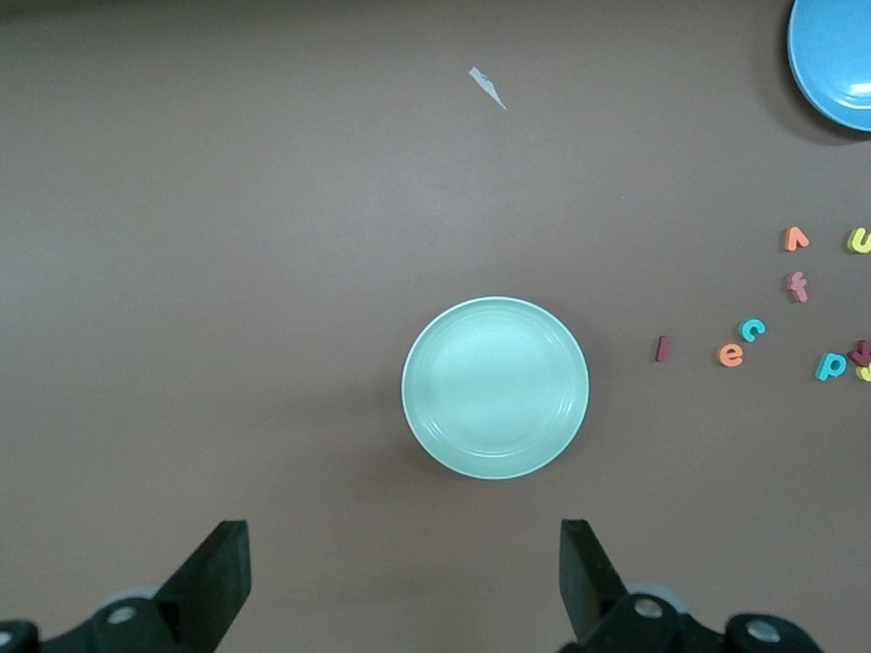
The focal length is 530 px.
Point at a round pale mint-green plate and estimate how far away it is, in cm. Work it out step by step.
Position in the image: (494, 374)
Edges: (402, 387), (588, 387)
Span in the image = 588 - 402 = 186 px
True span ~ 19.7 cm
Distance = focal length * true span / span in the image = 530 * 19.7 / 186 = 56.1 cm
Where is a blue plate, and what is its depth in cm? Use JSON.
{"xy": [830, 30], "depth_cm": 53.5}
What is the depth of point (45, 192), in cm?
55.9
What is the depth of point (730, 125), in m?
0.551
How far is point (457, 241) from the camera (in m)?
0.565
